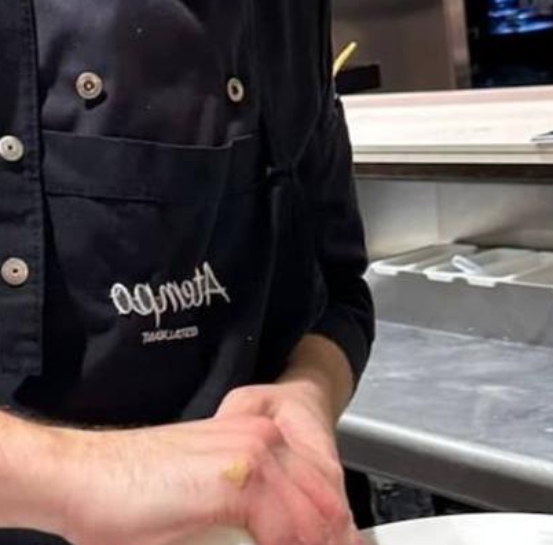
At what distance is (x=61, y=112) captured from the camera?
2.72 ft

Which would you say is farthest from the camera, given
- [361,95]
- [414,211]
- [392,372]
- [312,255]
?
[361,95]

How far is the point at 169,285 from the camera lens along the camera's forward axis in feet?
2.88

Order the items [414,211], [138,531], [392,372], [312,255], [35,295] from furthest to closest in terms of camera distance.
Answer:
[414,211] → [392,372] → [312,255] → [35,295] → [138,531]

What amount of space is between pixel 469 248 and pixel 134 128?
1.22 metres

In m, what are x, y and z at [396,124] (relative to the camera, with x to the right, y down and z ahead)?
(0.19, -0.23, 2.07)

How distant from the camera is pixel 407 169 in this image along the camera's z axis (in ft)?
5.89

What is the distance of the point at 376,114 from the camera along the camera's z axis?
2272mm

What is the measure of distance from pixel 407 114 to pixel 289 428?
4.79 ft

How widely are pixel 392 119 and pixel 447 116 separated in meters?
0.12

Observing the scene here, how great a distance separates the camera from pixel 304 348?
1026 mm

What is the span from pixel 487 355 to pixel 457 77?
1.24 meters

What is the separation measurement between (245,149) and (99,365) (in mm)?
197

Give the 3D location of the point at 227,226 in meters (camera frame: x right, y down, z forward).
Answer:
(-0.03, -0.03, 0.94)

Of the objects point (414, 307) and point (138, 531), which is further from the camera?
point (414, 307)

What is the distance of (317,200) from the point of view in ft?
3.54

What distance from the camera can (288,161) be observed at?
100 centimetres

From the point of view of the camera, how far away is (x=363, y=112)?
92.5 inches

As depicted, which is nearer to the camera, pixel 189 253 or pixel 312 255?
pixel 189 253

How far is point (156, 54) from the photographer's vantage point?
88 cm

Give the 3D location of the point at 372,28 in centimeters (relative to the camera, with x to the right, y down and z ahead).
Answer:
(21, -54, 292)

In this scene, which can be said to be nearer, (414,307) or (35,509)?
(35,509)

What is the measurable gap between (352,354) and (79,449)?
43 centimetres
